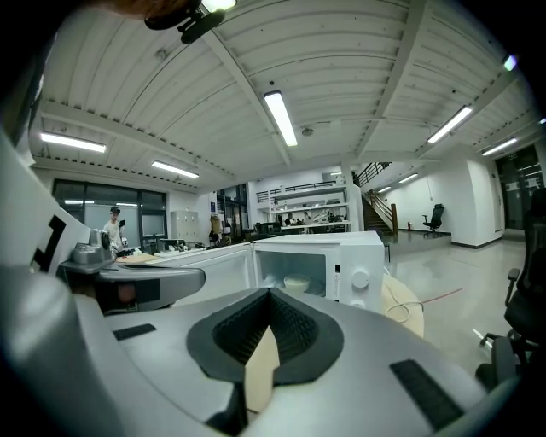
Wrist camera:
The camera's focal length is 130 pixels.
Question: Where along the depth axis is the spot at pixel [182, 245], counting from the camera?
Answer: 2.11 meters

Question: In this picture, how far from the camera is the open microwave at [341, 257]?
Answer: 0.28 meters

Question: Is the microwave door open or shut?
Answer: open

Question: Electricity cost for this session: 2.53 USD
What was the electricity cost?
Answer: 2.53 USD

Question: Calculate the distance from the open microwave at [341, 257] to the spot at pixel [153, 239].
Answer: 5.08 meters

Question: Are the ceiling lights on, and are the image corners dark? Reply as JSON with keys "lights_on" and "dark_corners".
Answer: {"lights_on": true, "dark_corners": true}

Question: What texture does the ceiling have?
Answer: The ceiling has a ribbed texture with parallel ridges.

